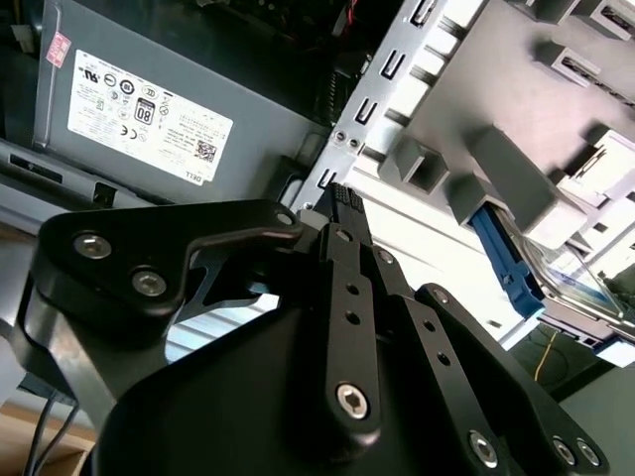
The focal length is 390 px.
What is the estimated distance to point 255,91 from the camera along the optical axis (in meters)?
0.186

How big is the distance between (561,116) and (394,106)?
141 mm

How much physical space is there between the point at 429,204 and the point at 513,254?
0.385 feet

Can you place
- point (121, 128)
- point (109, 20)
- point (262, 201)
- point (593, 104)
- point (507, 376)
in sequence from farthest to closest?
point (593, 104)
point (121, 128)
point (109, 20)
point (262, 201)
point (507, 376)

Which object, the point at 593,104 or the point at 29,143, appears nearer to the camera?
the point at 29,143

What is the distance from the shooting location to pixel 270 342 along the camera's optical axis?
3.07 inches

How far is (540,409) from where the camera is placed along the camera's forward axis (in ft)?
0.279

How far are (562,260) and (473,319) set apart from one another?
0.808 feet

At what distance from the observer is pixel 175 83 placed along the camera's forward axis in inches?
7.27

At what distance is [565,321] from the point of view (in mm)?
260

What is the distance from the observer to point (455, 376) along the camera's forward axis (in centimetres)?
8.1

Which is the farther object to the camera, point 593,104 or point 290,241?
point 593,104

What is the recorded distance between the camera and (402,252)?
0.426 meters

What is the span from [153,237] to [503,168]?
28.1 centimetres

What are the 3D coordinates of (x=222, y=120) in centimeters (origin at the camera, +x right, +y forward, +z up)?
(-4.6, 19.3, 5.7)

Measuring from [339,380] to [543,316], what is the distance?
243mm

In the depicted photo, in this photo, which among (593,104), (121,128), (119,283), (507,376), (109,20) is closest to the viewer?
(119,283)

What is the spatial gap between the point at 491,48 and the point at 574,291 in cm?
19.4

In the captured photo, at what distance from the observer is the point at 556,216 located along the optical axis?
8.94 inches

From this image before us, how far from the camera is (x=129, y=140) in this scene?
201 millimetres

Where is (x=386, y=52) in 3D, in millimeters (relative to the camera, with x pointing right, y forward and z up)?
(28, 158, 75)

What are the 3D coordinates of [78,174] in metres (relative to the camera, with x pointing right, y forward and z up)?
(-0.125, 0.205, 0.033)

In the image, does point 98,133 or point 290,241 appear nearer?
point 290,241
